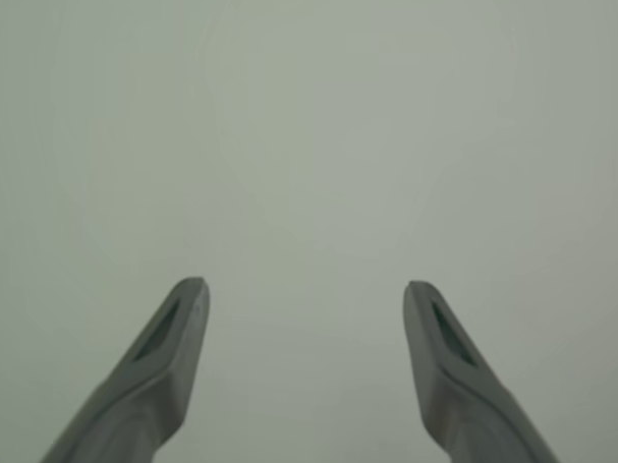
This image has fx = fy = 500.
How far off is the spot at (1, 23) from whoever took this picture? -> 69.0 centimetres
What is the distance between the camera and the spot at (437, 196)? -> 60.7 centimetres
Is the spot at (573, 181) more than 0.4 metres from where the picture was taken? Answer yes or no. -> yes
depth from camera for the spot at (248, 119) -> 64.2 centimetres
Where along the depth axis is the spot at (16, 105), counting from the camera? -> 70.7 centimetres
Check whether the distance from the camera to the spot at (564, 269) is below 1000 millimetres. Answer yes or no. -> yes
